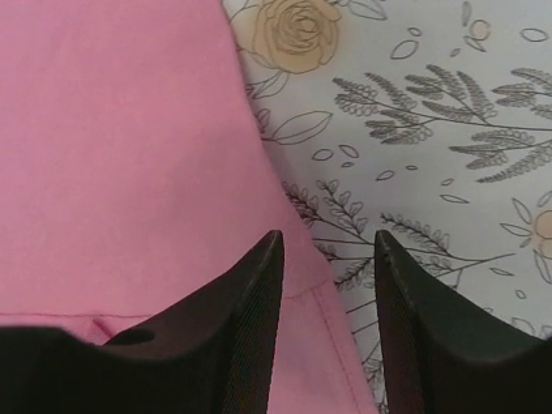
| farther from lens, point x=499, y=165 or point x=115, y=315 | Point x=115, y=315 |
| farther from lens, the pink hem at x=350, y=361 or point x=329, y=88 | The pink hem at x=350, y=361 |
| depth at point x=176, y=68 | 0.17 m |
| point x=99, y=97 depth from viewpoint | 0.17 m |
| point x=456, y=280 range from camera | 0.17 m |
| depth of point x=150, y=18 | 0.16 m |
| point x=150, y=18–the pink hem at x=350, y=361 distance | 0.13 m |
